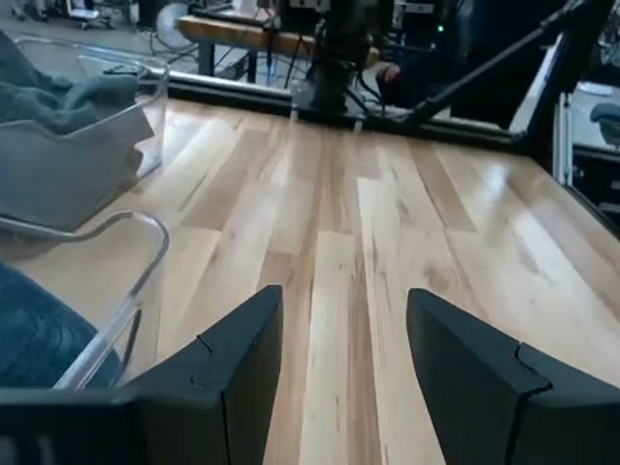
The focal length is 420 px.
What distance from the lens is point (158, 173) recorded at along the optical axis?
469mm

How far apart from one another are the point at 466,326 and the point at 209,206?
0.37 m

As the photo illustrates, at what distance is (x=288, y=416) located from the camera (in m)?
0.24

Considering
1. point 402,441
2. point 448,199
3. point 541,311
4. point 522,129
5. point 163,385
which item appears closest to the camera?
point 163,385

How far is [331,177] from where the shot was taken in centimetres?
53.3

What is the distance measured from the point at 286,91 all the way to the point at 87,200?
0.51 metres

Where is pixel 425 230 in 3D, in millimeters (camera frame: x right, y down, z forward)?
(124, -2, 448)

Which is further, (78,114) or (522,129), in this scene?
(522,129)

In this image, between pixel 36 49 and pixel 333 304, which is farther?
pixel 36 49

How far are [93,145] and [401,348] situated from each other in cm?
28.9

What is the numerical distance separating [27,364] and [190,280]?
0.540 ft

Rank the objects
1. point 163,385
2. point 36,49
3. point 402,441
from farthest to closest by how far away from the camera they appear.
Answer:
point 36,49 > point 402,441 > point 163,385

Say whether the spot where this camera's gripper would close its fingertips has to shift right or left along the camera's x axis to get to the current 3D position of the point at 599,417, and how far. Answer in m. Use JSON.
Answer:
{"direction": "right", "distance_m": 0.021}

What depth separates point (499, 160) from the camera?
27.19 inches

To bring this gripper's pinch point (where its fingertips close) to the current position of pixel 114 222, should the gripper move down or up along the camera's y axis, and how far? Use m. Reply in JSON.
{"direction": "up", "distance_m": 0.029}

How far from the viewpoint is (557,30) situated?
25.00 inches

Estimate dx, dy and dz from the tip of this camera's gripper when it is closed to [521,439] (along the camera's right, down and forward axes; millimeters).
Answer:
(19, 10, -50)

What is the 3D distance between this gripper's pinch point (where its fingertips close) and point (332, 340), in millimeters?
192

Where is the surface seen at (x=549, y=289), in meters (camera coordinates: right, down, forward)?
(0.225, 0.054, 0.386)

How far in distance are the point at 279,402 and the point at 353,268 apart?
0.15 m

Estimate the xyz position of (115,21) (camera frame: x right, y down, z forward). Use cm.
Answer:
(-241.5, -262.3, 520.7)

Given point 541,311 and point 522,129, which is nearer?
point 541,311

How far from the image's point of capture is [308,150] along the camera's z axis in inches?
23.71

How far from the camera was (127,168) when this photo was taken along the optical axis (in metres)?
0.42

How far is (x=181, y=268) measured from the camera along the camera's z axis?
1.101ft

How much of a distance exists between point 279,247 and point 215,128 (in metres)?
0.31

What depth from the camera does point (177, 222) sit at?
1.286 feet
